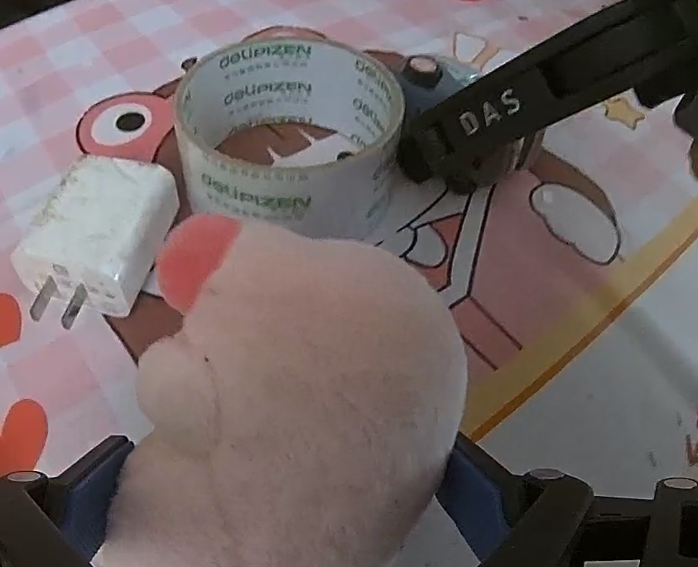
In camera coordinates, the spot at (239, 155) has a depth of 256mm.
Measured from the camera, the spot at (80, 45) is 304mm away.
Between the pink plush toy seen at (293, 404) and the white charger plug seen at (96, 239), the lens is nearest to the pink plush toy.
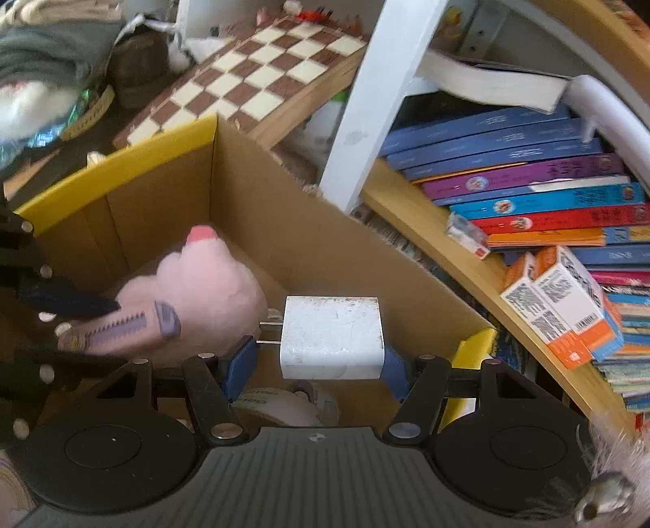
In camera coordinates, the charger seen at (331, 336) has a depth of 136mm.
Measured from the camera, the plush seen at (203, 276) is 168mm away.
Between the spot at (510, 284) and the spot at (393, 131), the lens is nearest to the spot at (510, 284).
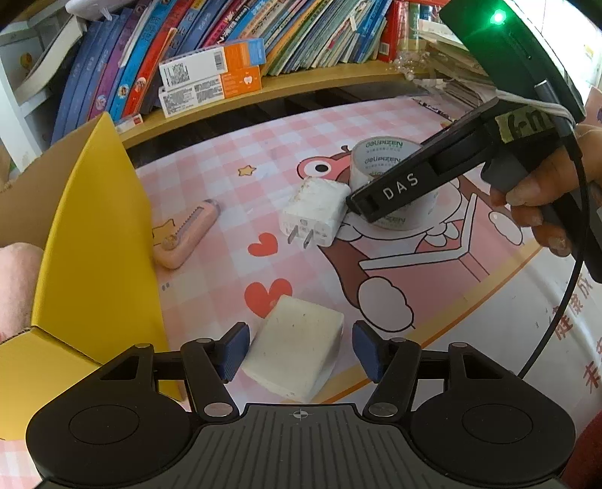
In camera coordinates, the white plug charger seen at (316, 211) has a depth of 209mm.
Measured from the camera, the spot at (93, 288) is 104mm away.
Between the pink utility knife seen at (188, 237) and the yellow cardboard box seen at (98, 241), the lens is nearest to the yellow cardboard box.
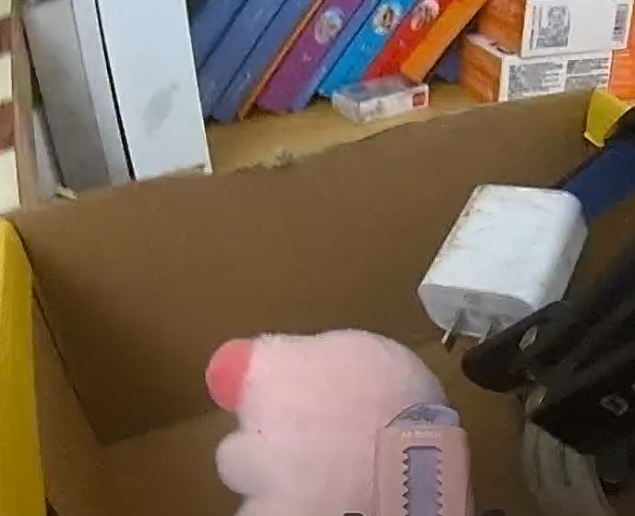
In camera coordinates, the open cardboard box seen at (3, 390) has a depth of 157mm.
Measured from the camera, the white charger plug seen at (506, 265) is 219mm away.
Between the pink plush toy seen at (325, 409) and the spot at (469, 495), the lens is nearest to the spot at (469, 495).
